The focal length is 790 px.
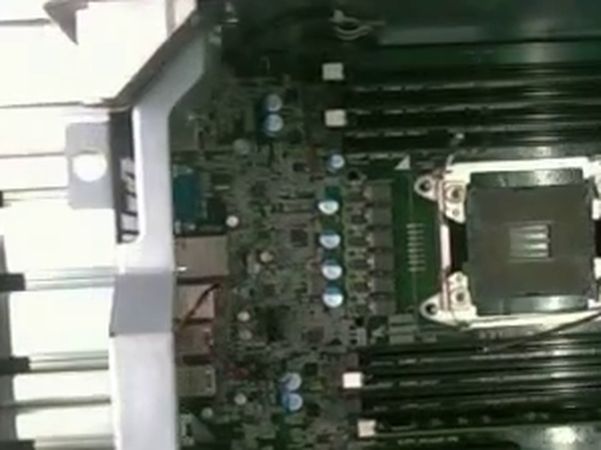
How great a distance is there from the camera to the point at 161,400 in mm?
207

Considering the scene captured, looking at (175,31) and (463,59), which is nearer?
(175,31)

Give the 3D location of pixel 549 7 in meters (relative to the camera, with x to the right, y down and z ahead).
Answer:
(0.099, -0.086, 0.322)

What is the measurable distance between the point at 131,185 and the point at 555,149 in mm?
218

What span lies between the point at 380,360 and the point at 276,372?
0.156ft

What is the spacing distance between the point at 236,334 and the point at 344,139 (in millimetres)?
100

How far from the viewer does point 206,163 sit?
0.359m

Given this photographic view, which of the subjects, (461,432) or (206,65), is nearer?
(206,65)

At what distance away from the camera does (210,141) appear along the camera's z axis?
36.0 centimetres

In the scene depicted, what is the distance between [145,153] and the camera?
0.225m

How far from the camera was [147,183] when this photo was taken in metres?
0.224

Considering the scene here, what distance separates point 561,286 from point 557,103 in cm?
8.3

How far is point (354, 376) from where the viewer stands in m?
0.340

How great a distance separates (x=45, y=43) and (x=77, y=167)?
17.7cm

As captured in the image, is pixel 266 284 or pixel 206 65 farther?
pixel 266 284

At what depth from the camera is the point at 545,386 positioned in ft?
1.182

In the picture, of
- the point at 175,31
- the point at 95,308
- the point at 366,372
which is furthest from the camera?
the point at 95,308

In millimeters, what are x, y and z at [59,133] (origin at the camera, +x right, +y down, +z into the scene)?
(-115, -43, 377)

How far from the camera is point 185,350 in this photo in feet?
1.112

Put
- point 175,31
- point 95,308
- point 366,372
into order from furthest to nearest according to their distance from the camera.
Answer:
point 95,308 > point 366,372 > point 175,31

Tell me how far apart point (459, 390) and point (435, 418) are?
0.059 feet

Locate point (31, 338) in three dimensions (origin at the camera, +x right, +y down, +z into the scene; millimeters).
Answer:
(-129, 54, 372)

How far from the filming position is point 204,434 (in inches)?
13.51
